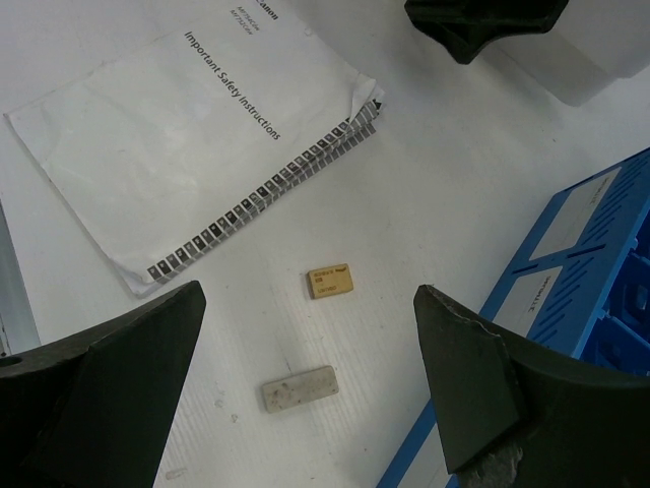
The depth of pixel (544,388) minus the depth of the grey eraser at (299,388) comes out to -22.6 cm.
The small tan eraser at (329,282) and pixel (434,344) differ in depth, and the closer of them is pixel (434,344).
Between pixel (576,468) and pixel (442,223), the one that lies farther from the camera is pixel (442,223).
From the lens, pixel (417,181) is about 36.1 cm away.
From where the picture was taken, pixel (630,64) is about 34.7 cm away.
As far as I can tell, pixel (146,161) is 31.6 cm from the camera.
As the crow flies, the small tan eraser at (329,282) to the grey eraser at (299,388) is 8.3 cm.
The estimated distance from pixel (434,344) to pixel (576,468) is 6.8 cm.
